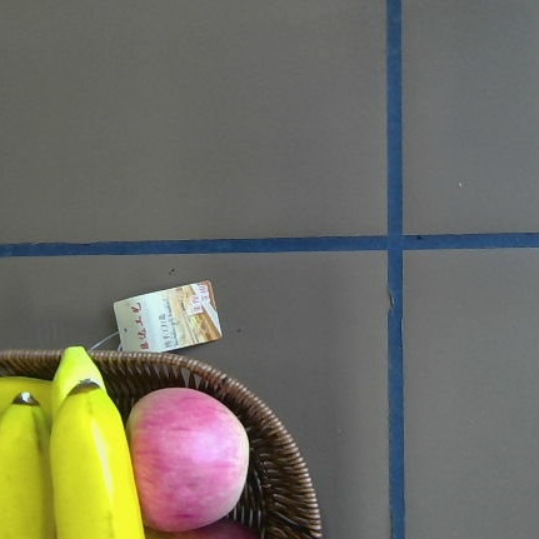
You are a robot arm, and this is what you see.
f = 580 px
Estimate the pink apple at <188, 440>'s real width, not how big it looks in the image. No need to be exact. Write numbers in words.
Seven centimetres
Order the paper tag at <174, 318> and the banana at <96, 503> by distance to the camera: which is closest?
The banana
